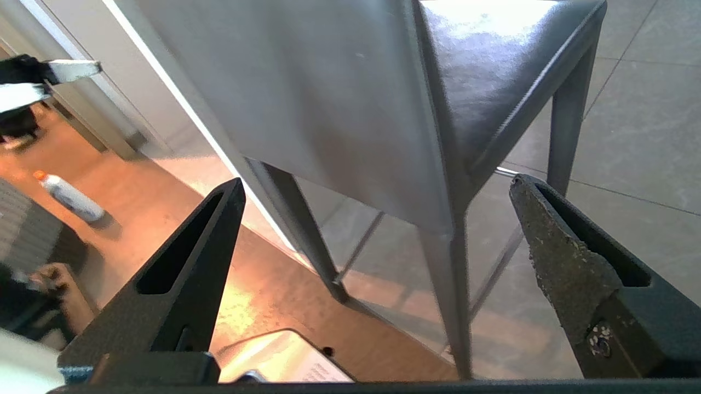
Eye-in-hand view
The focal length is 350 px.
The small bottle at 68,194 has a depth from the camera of 140.3 cm.
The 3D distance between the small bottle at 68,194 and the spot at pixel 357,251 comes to 122.7 cm.
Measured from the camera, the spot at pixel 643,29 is 127.0 cm away.
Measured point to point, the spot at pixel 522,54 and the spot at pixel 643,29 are 126.1 cm apart.
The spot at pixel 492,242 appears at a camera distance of 90.4 cm.
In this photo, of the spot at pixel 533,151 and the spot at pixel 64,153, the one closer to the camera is the spot at pixel 533,151.
